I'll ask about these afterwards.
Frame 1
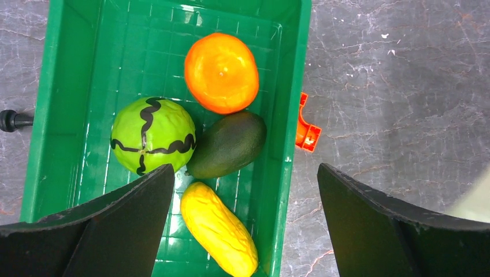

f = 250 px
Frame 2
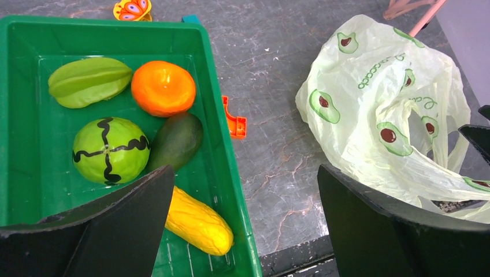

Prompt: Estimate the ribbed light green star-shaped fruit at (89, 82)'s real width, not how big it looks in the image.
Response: Roughly 5.7 centimetres

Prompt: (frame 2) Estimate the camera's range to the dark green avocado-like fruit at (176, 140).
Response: Roughly 31.4 centimetres

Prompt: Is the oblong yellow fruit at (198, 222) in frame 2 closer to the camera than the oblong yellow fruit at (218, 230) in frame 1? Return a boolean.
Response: False

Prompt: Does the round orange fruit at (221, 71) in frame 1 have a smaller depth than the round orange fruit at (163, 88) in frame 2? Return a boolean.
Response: True

